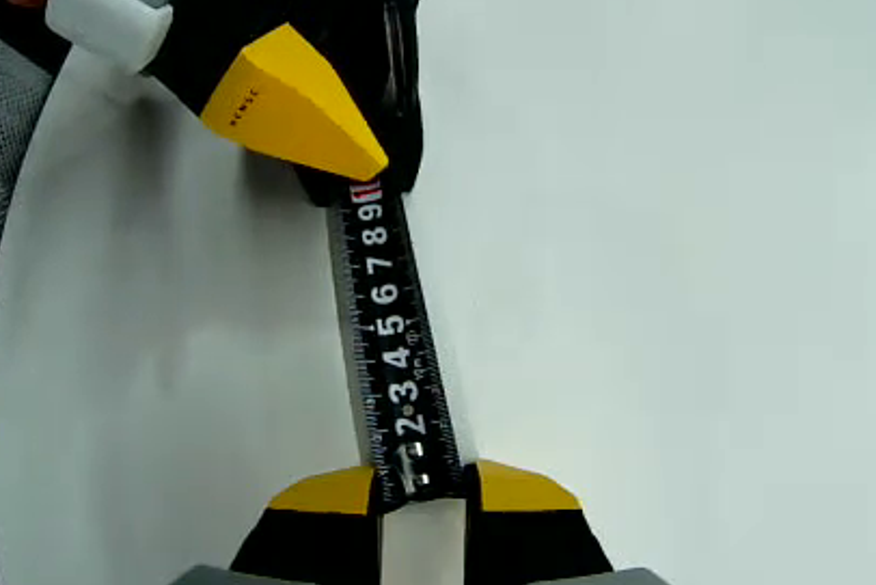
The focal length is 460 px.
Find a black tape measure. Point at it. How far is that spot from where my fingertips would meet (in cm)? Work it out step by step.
Where the fingertips would meet: at (438, 446), depth ≈ 12.5 cm
Black tape measure: at (387, 337), depth ≈ 12.2 cm
Forward = object depth - fingertip depth = 12.2 - 12.5 = -0.3 cm
Right of the fingertips ≈ -1.4 cm
Down from the fingertips ≈ -3.5 cm
Straight-line distance = √(forward² + right² + down²) = √((-0.3)² + (-1.4)² + (-3.5)²) = 3.8 cm
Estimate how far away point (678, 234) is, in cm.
16.5
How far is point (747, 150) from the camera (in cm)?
18.7
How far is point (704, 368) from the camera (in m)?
0.142
